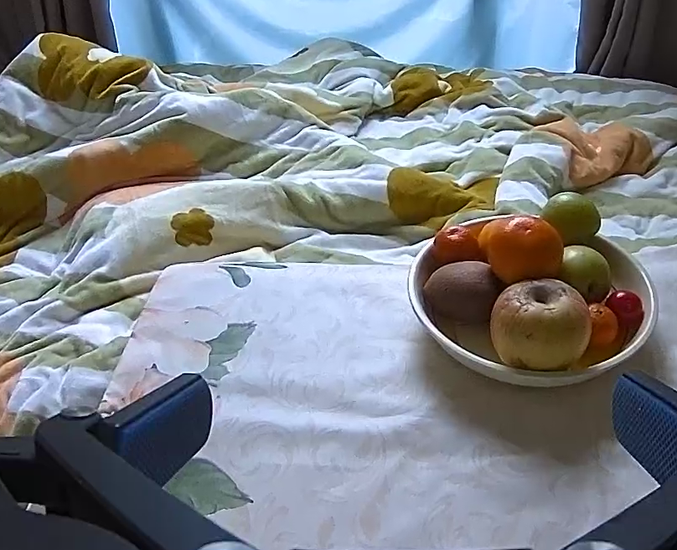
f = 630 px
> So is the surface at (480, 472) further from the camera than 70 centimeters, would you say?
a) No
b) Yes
a
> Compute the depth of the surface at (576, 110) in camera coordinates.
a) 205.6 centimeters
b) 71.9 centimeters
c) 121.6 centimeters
c
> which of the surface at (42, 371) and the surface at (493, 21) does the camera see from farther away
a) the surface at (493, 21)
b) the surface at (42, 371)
a
